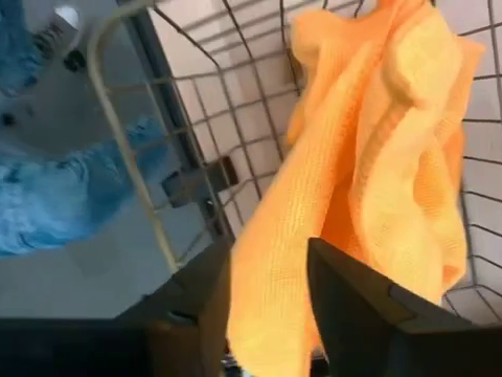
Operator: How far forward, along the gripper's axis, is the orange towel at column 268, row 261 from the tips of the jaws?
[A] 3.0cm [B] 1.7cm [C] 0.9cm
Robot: [A] 3.0cm
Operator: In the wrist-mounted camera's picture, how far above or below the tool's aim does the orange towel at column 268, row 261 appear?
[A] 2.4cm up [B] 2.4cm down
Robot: [B] 2.4cm down
